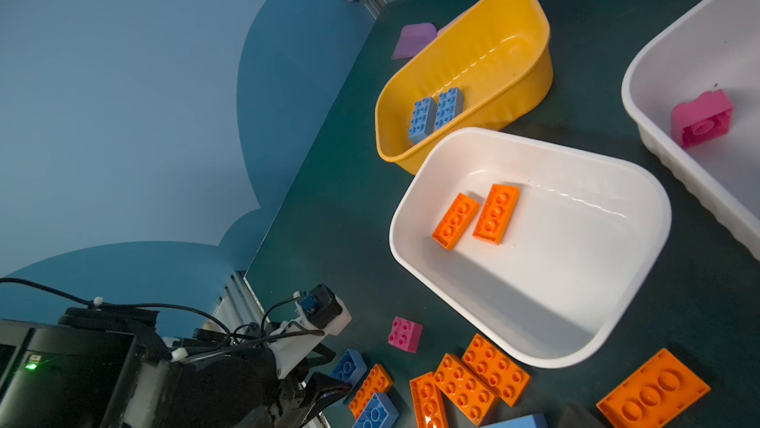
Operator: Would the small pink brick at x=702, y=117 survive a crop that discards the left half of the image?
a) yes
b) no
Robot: a) yes
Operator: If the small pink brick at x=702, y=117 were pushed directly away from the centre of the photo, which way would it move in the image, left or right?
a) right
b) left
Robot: a) right
